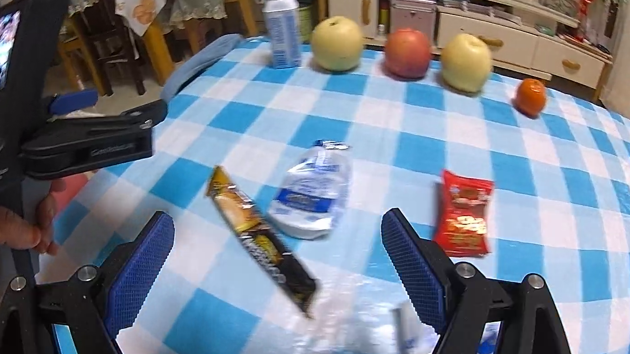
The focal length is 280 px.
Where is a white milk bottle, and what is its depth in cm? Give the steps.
Pixel: (281, 23)
Edges: (265, 25), (299, 23)
Span in pixels = sqrt((299 - 265)**2 + (25 - 23)**2) = 34 px
Real span ~ 4.9 cm
Distance = focal length * real span / span in pixels = 280 * 4.9 / 34 = 40.4 cm
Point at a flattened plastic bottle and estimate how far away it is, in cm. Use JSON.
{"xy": [312, 189], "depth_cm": 22.2}
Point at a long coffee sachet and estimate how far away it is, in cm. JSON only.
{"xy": [261, 241], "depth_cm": 20.1}
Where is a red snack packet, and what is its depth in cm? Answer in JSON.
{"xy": [463, 211], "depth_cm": 17.8}
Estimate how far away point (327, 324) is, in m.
0.158
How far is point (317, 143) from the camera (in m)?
0.264
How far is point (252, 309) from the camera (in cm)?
17.2
